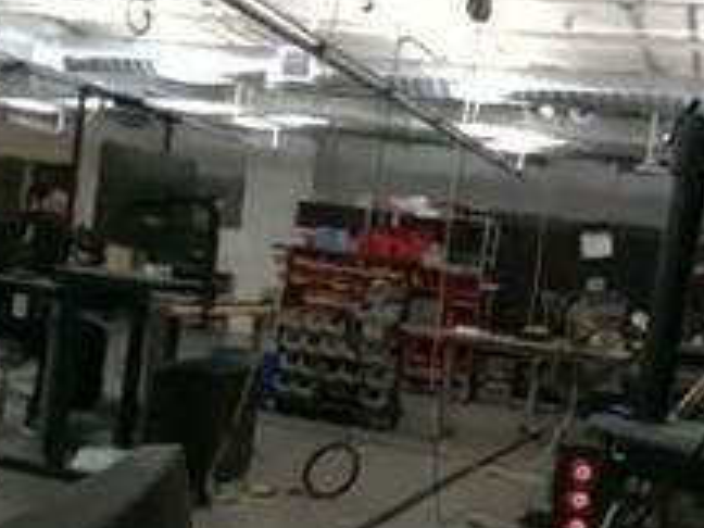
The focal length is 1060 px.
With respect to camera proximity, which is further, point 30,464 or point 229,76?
point 229,76

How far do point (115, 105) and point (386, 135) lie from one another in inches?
46.81

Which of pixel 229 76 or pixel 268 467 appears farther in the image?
pixel 229 76

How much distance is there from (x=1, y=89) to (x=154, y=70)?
71.8 cm

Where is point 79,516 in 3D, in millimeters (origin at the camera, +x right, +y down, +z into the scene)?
(-23, 21, 89)

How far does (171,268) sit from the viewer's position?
367.7 centimetres

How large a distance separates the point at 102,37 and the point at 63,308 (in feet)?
5.957

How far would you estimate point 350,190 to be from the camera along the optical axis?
4.821 m

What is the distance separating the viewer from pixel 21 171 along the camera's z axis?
509.8 cm

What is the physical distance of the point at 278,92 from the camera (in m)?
4.864

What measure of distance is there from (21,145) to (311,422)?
1.994 metres

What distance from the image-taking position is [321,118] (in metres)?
4.845

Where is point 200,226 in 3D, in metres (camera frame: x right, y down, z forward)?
(-0.517, -0.127, 3.716)

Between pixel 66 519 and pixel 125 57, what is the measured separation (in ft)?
16.540

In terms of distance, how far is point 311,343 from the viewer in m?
4.194

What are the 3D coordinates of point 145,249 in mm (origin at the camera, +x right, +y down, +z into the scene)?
(-701, -47, 3683)

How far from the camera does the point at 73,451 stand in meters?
3.681

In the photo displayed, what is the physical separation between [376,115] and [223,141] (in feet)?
2.314

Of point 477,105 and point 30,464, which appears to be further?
point 477,105

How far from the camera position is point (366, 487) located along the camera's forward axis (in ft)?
11.680

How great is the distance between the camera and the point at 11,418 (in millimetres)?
4020
